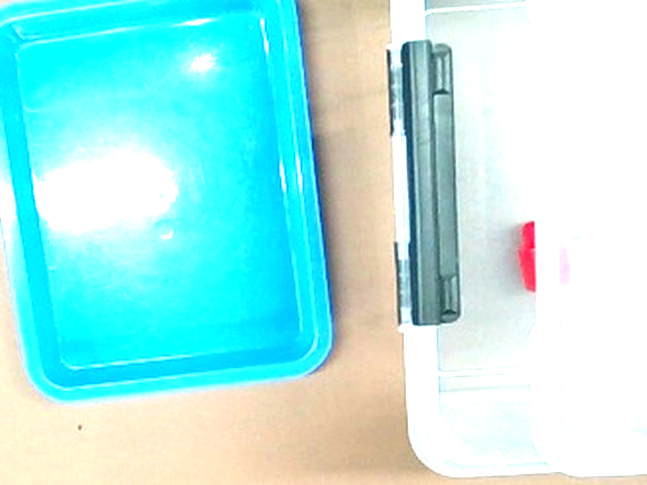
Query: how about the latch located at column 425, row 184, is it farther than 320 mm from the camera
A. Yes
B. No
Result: A
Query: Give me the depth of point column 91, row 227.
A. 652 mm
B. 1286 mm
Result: A
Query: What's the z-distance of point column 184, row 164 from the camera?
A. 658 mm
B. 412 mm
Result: A
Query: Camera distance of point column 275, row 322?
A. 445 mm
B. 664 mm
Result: B
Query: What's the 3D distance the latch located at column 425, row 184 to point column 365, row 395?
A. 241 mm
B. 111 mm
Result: A
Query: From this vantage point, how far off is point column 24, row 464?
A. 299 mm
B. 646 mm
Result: B
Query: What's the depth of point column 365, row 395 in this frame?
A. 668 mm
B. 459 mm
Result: A
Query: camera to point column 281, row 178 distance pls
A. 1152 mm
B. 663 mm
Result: B
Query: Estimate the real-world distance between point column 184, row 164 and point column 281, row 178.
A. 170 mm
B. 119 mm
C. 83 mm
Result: C
